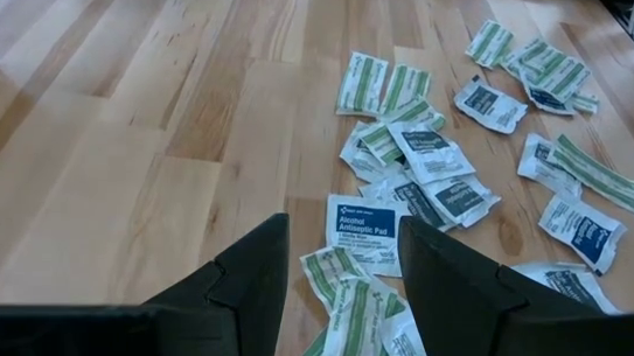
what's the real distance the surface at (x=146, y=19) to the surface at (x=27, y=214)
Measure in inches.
Around 8 in.
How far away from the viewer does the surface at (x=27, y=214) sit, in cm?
Close to 21 cm.
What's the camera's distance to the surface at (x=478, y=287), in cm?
About 7 cm from the camera.
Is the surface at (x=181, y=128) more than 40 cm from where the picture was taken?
no
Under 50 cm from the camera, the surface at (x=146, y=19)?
yes
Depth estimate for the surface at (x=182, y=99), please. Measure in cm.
28 cm from the camera.
